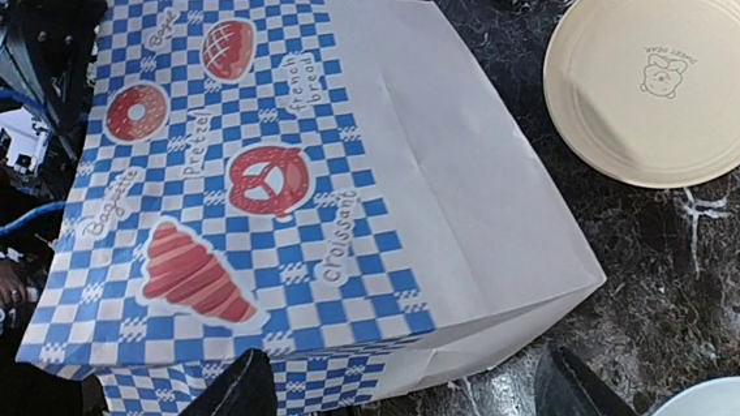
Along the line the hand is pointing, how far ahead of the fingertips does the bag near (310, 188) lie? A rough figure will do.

The bag near (310, 188): 0.13 meters.

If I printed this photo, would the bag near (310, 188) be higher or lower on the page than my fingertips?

In the photo, the bag near (310, 188) appears higher than the fingertips.

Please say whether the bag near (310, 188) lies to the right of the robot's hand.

No

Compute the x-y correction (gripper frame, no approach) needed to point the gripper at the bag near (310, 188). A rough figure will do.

Go 0.05 meters to the left and 0.03 meters down.

